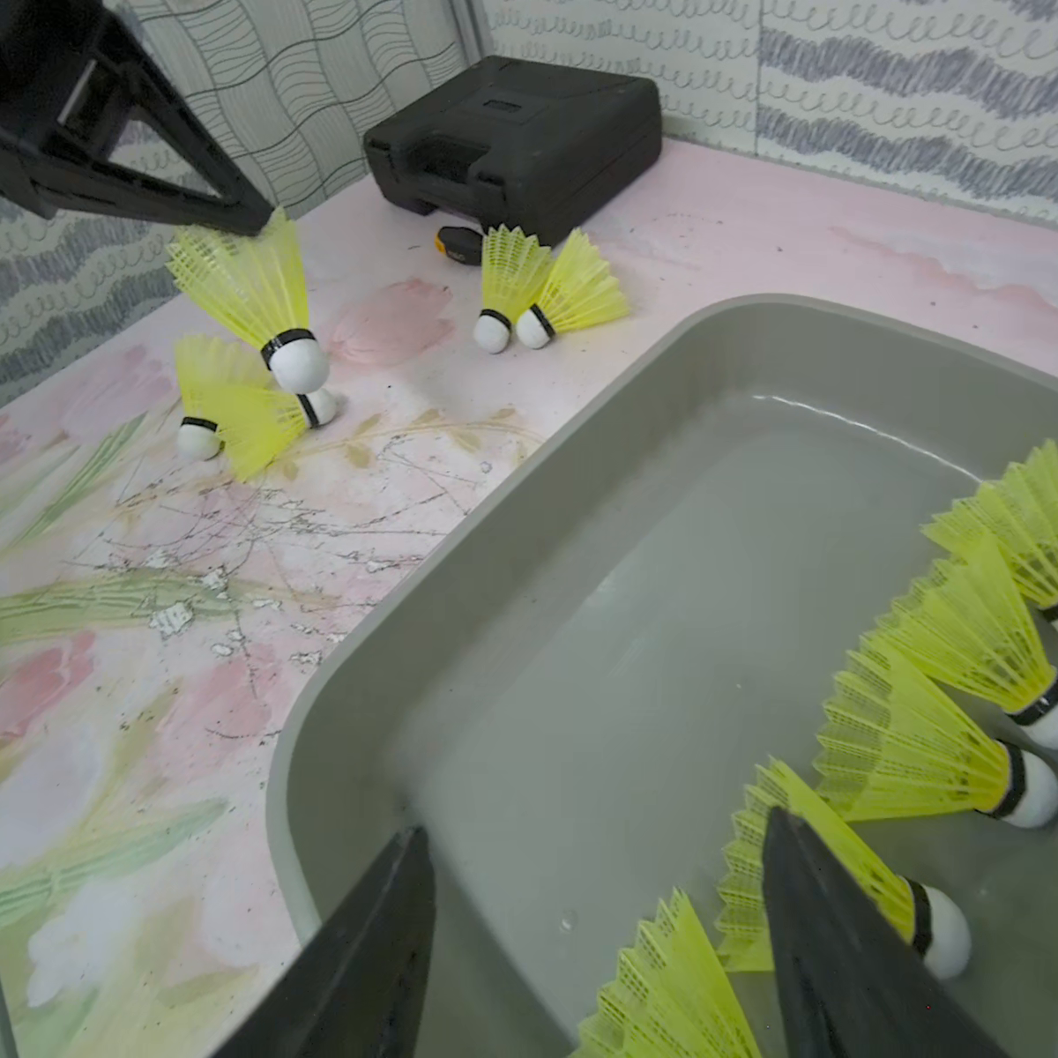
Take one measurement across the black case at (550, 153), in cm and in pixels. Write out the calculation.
Physical span ≈ 26.2 cm
Opposite edges: (373, 127), (646, 168)
Span in the image = √((646 − 373)² + (168 − 127)²) = 276 px
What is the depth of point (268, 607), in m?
0.35
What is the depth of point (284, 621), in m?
0.34
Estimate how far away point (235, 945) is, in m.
0.25
